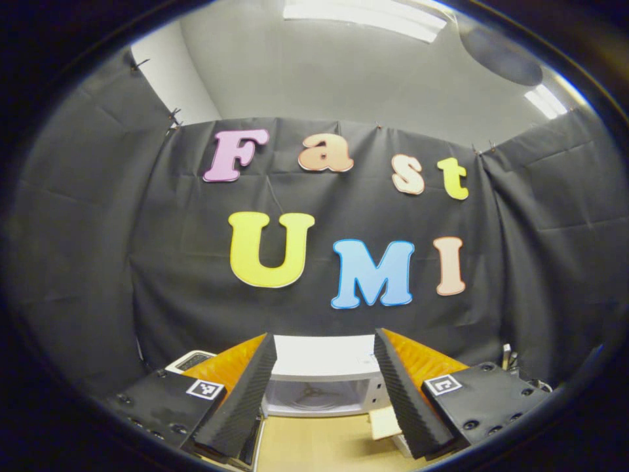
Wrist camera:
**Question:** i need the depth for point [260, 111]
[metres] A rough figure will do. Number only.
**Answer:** 2.16

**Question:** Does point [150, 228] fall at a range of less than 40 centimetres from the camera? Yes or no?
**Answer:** No

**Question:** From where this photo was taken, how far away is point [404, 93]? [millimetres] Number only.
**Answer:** 1595

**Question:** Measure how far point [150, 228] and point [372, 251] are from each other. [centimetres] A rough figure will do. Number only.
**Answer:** 99

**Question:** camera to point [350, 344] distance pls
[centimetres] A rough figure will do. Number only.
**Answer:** 58

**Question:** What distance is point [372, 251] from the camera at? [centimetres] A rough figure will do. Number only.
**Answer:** 84

